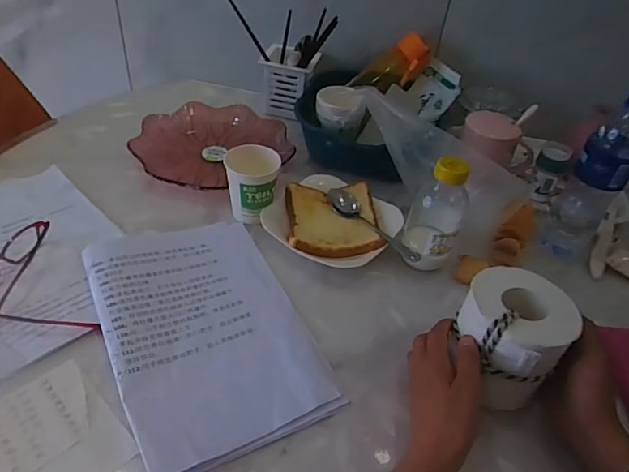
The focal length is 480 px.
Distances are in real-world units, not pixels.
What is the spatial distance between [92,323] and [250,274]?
179 mm

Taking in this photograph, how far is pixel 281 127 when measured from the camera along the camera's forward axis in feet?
2.550

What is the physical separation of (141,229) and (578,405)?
528 millimetres

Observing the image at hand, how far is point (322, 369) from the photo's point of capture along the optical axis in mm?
480

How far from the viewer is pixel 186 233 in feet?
1.998

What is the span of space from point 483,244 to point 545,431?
0.784 feet

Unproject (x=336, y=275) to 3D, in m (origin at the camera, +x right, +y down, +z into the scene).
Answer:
(0.027, 0.049, 0.587)

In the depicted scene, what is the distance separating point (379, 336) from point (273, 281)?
0.460ft

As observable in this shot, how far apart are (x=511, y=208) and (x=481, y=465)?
29.7cm

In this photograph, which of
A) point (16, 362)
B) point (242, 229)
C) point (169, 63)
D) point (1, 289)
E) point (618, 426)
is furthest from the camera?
point (169, 63)

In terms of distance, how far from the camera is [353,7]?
32.40 inches

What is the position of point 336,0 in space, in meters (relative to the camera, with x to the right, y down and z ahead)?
(0.038, -0.405, 0.831)

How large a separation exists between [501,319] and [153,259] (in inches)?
15.10

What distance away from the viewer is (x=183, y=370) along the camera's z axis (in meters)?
0.467

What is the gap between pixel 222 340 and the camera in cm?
50.1

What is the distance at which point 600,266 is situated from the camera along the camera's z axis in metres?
0.599

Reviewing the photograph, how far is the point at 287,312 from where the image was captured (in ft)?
1.760

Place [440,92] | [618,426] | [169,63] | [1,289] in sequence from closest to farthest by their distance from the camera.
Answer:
[618,426]
[1,289]
[440,92]
[169,63]

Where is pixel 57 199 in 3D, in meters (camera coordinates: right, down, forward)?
(-0.336, -0.047, 0.622)

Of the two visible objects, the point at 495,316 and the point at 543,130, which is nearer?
the point at 495,316

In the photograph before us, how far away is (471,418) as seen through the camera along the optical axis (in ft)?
1.258

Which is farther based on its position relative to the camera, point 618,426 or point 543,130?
point 543,130
